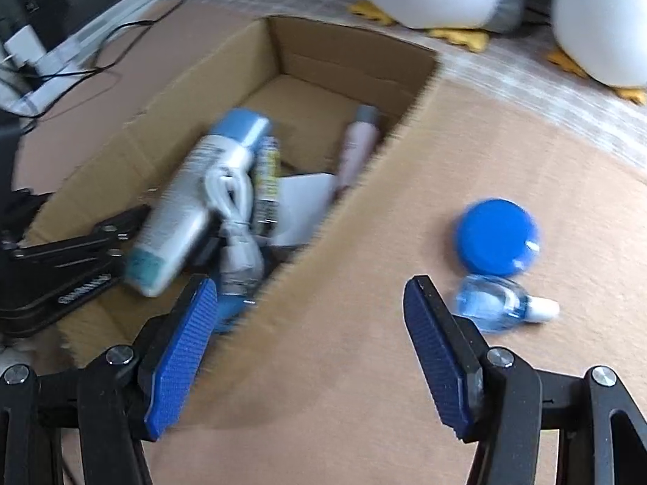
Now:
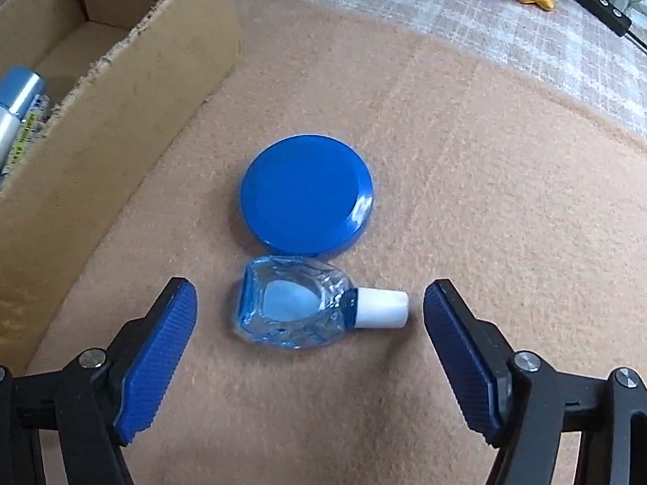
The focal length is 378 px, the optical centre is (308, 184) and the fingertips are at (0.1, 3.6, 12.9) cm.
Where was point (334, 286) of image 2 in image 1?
[513, 296]
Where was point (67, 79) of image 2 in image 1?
[284, 126]
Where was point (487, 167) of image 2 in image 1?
[598, 227]
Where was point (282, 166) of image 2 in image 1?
[483, 218]
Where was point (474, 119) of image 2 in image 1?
[592, 194]
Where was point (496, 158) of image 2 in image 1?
[603, 221]
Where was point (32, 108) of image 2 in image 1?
[270, 147]
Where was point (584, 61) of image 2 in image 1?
out of view
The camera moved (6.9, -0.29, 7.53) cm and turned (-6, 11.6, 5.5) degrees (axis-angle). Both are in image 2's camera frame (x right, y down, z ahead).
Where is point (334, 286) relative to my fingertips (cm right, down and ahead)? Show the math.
Match in image 1: (513, 296)
Lens distortion: too large to triangulate
Depth by eye ≈ 12.1 cm
Right of the camera = (x − centre x) × depth / focal length = (334 − 308) × 12.1 / 378 = 0.8 cm
Down from the camera = (y − centre y) × depth / focal length = (286 − 184) × 12.1 / 378 = 3.3 cm
Offset = (right, down, depth) − fingertips = (0.8, 3.3, 12.1) − (0.1, 3.6, 12.9) = (0.7, -0.3, -0.8) cm
Between the fingers? yes
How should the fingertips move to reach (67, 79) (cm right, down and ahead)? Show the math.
Match in image 1: (284, 126)
Lens distortion: too large to triangulate
Depth by eye ≈ 19.6 cm
Right of the camera ≈ -15.2 cm
Down from the camera ≈ -6.6 cm
Offset = (right, down, depth) − fingertips = (-15.2, -6.6, 19.6) − (0.1, 3.6, 12.9) = (-15.3, -10.2, 6.7) cm
Between the fingers? no
